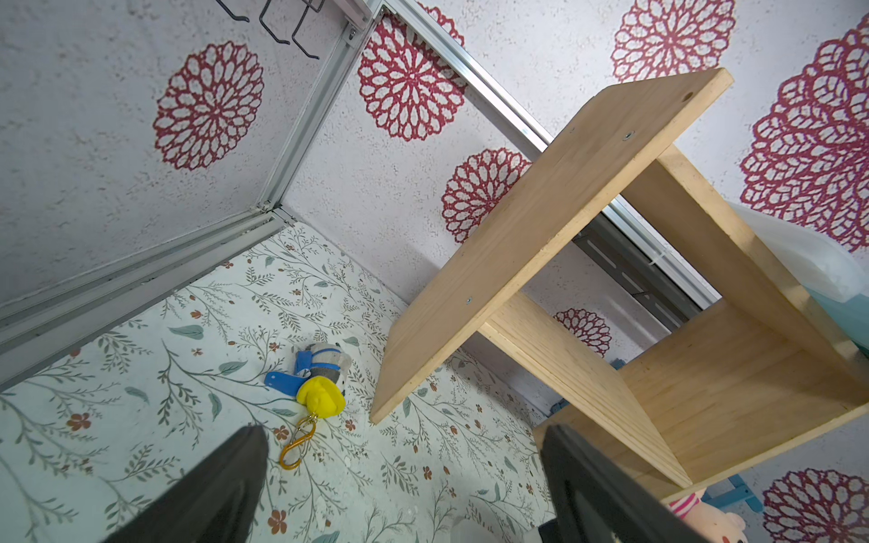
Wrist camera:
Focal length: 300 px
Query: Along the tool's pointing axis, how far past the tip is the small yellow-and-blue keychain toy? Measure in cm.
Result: 20.0 centimetres
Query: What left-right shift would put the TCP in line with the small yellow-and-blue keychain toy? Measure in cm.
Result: left by 11.5 centimetres
